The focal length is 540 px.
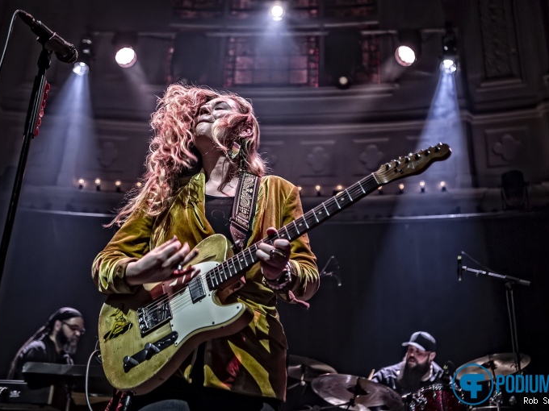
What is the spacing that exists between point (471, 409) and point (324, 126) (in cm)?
525

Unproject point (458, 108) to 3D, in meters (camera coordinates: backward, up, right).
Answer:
(-8.70, 1.56, 2.97)

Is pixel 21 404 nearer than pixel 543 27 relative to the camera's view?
Yes

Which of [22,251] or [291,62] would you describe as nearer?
[22,251]

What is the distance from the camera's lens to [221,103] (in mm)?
2650

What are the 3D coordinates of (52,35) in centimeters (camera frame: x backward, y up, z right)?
(-273, 85, -110)

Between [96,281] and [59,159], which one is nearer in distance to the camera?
[96,281]

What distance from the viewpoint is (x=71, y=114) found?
8.67 m

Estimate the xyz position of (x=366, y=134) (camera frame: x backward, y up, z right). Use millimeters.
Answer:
(-8979, 1182, 1516)

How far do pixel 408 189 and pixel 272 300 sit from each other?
21.5ft

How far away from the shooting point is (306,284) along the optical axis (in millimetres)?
2062

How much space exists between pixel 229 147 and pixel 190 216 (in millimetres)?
433

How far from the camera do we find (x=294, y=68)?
9.57m

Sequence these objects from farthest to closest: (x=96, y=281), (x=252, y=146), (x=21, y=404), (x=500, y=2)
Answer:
(x=500, y=2) > (x=21, y=404) > (x=252, y=146) > (x=96, y=281)

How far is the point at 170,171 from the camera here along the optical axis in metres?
2.57

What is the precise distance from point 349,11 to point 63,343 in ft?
23.5

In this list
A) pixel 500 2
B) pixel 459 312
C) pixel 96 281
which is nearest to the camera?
pixel 96 281

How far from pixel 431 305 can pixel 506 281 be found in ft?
6.38

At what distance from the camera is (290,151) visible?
9.04 meters

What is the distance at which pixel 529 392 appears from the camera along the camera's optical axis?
20.2ft

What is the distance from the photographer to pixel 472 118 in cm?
880

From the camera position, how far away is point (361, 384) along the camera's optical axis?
557 centimetres

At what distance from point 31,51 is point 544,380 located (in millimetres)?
8983
